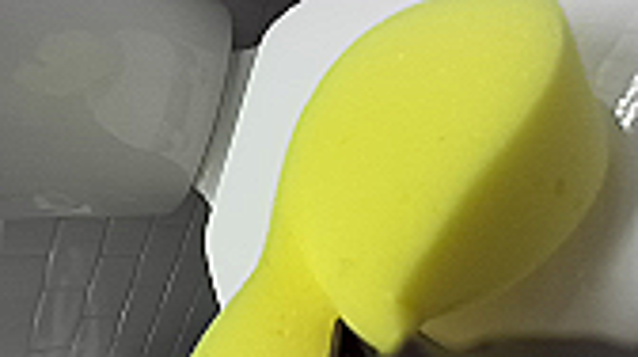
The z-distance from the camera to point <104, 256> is 64.7cm.
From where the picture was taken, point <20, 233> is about 54.8cm away.
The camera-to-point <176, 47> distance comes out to 40.1cm.
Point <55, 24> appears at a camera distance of 33.0cm.
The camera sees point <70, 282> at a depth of 63.1cm.
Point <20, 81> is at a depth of 33.4cm.
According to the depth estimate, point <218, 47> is 43.0cm from the camera.
